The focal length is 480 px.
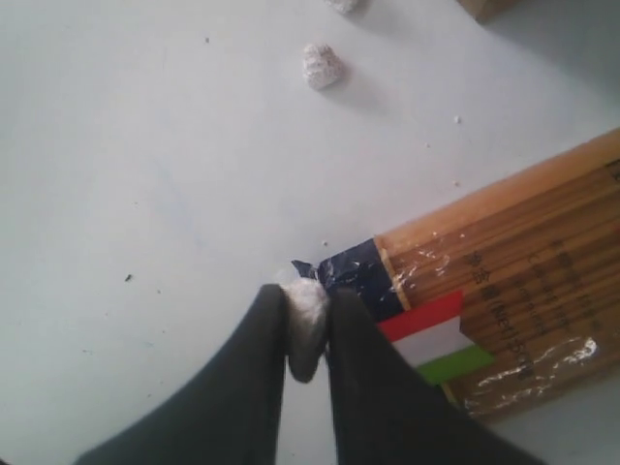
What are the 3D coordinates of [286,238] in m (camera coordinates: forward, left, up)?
(0.226, 0.011, -0.013)

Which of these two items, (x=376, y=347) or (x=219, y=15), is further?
(x=219, y=15)

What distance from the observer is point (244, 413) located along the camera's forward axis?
0.069 metres

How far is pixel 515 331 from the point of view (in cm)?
18.4

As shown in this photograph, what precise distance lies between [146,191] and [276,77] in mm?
86

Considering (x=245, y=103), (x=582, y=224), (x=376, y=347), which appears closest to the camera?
(x=376, y=347)

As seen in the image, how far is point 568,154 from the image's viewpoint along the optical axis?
194mm

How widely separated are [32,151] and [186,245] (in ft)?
0.327

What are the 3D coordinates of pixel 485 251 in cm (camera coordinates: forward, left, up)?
(19.0, -7.0, -1.6)

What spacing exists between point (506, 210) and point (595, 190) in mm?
33

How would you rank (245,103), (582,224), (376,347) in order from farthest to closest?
(245,103) → (582,224) → (376,347)

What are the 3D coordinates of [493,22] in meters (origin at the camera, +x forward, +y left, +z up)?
(0.215, -0.082, 0.084)

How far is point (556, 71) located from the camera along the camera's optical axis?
0.209 metres

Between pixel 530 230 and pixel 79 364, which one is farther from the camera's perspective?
pixel 79 364

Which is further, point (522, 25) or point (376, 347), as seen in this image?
point (522, 25)

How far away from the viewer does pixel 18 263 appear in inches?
9.90

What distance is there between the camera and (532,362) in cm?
18.4

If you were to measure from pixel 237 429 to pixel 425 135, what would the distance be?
0.177 m

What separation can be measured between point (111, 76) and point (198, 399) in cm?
21.6

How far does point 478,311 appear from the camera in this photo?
186mm

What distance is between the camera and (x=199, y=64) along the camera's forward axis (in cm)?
23.9

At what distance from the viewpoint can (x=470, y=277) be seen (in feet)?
0.620
